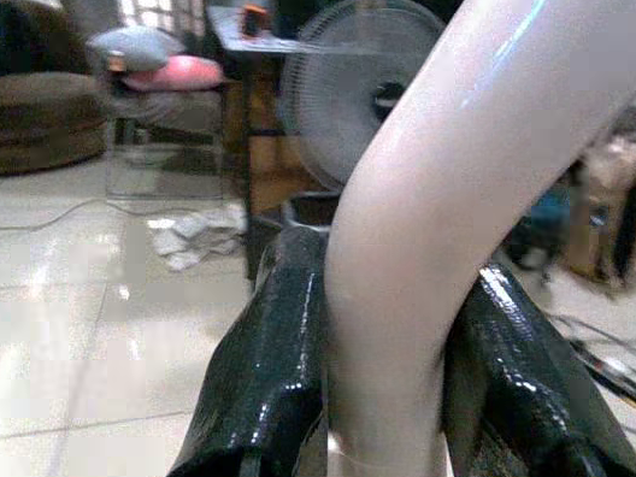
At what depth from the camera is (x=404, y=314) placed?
0.217ft

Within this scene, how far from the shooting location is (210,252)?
148.7 cm

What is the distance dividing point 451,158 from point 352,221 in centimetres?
1.6

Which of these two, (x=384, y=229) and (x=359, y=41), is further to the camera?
(x=359, y=41)

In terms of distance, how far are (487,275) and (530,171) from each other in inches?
0.70

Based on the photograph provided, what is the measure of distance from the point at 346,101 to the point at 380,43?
0.129m

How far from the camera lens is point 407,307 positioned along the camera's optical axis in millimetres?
66

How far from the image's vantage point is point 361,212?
6.6 cm

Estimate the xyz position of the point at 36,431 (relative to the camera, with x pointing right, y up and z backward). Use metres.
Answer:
(-0.535, -0.367, -0.967)

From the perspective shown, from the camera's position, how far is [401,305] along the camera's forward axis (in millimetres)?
66

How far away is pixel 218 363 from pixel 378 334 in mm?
22

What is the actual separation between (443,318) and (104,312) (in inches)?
51.59

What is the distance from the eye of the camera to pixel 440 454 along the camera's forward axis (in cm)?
8.2

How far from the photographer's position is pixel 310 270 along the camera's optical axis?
7.3 cm

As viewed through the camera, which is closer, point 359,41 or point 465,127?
point 465,127

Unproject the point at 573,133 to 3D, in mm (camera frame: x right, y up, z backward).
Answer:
(32, 13, -59)

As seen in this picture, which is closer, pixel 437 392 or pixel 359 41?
pixel 437 392

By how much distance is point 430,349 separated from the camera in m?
0.069

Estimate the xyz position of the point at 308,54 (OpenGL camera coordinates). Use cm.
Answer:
(-1.7, 34.9, -91.6)

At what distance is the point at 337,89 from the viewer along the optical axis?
3.111ft

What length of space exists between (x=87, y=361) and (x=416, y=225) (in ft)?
3.926
